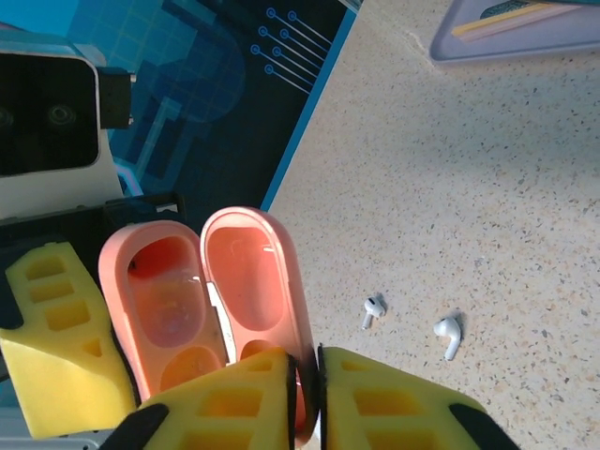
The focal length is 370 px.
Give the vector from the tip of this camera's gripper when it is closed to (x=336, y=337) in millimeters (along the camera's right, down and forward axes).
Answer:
(37, 87, 318)

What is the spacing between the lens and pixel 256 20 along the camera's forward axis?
68.3cm

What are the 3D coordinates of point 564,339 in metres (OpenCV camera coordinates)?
(0.165, 0.069, 0.227)

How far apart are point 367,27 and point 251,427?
2.252 feet

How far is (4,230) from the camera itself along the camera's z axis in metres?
0.131

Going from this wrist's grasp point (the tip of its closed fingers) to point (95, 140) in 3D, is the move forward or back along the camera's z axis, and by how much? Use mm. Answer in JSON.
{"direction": "forward", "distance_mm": 43}

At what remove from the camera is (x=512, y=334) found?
255 mm

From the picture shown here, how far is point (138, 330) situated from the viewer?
89 mm

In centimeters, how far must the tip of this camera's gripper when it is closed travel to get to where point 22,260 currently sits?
9.4

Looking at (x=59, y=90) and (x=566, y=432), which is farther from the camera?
(x=566, y=432)

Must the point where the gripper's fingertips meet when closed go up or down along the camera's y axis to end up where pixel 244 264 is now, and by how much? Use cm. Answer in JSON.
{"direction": "up", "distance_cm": 2.6}

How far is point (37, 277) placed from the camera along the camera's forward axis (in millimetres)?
112

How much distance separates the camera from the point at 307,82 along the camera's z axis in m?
0.752

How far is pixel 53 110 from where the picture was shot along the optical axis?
122mm

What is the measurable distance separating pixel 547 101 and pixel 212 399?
33.9 cm

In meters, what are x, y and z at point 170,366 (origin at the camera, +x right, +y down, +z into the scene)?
(-0.033, 0.035, 0.092)

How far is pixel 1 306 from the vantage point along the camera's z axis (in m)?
0.098

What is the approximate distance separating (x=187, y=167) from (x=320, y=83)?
0.310 m

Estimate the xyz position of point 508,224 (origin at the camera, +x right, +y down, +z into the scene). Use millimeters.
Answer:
(162, -3, 285)

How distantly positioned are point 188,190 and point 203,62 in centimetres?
23.8

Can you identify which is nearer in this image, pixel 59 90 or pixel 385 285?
pixel 59 90

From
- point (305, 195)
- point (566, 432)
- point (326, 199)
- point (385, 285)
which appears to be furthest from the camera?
point (305, 195)

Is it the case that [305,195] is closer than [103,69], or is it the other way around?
[103,69]

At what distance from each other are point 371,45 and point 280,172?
286 millimetres

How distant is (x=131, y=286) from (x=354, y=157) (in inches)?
17.53

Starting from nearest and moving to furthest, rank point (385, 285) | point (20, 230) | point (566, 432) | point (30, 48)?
1. point (30, 48)
2. point (20, 230)
3. point (566, 432)
4. point (385, 285)

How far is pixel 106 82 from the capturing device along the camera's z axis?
0.442 ft
